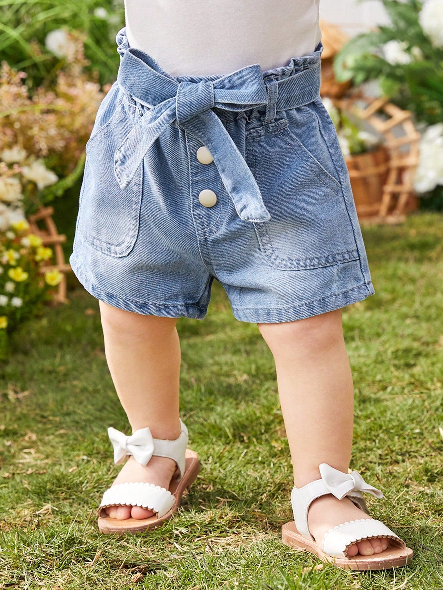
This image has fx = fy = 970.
viewer distance to the white sandal at <345, 529> ... 1005 millimeters
greater longest dimension the sandal bow at <345, 483> vs the white sandal at <345, 529> ... the white sandal
